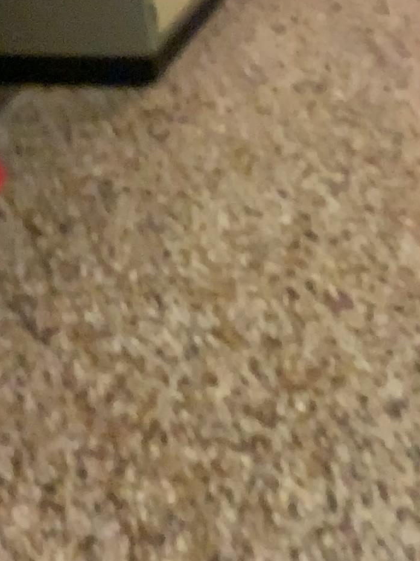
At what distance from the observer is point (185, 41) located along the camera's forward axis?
10.3ft

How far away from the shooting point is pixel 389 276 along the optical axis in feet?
6.73

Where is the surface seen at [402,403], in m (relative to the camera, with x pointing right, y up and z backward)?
(0.35, -0.22, -1.75)

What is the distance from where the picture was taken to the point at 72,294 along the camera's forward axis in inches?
83.3

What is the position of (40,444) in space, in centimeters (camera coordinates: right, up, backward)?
(-30, -29, -178)

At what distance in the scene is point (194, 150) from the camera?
101 inches

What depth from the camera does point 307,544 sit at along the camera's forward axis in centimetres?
153

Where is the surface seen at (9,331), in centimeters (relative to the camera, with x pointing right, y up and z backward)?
(-41, -10, -204)

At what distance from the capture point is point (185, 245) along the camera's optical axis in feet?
7.29

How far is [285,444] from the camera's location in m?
1.71

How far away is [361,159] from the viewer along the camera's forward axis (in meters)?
2.45

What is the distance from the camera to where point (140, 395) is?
1.85 meters
